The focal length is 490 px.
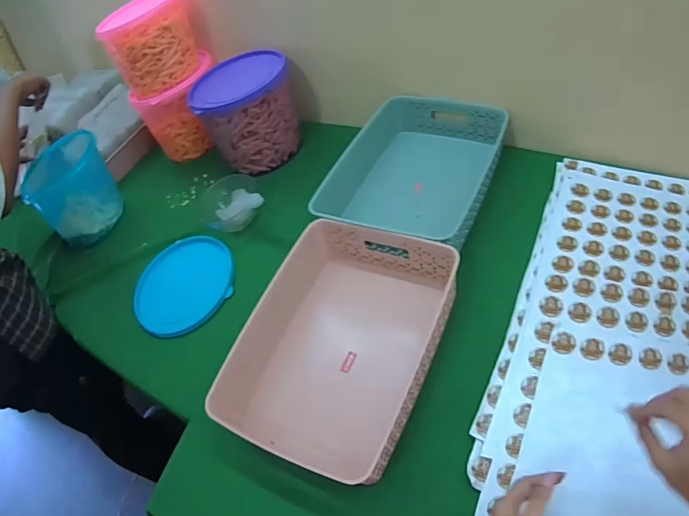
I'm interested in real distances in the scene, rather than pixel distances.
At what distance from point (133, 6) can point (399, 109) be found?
0.60m

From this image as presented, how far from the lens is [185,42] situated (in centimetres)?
92.8

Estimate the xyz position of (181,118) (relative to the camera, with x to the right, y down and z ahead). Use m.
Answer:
(-0.374, -0.299, 1.014)

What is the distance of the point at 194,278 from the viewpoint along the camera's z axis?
0.80 meters

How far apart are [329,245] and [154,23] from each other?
603mm

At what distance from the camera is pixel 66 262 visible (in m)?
0.89

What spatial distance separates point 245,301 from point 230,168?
0.31 metres

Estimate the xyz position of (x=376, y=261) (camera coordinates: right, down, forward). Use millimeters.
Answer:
(45, 5, 693)

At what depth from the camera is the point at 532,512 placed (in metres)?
0.35

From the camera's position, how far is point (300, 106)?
943 millimetres

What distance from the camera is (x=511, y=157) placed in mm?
796

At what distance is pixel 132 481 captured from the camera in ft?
4.49

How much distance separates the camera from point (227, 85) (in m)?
0.85

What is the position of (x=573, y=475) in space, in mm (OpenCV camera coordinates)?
(238, 244, 452)

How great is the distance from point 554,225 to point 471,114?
0.26 m

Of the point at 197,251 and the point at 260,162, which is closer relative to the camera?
the point at 197,251

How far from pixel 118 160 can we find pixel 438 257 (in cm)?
90.0

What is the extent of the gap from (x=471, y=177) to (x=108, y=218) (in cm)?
74.9

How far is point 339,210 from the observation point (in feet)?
2.50
